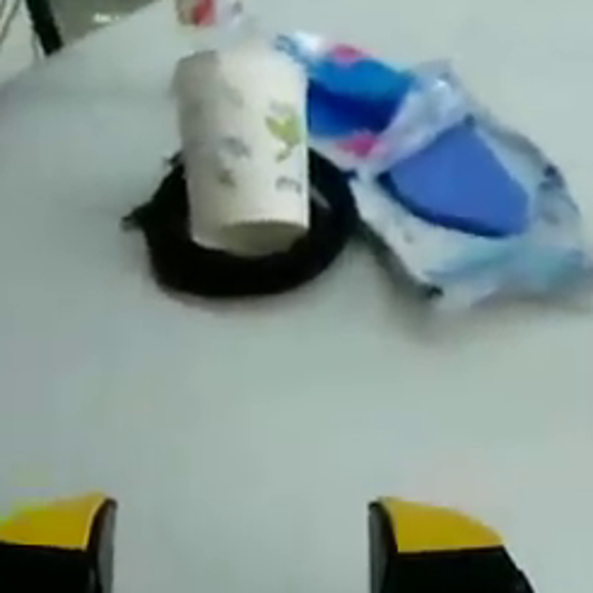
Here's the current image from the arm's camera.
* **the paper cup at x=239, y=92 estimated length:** 9.4 centimeters.
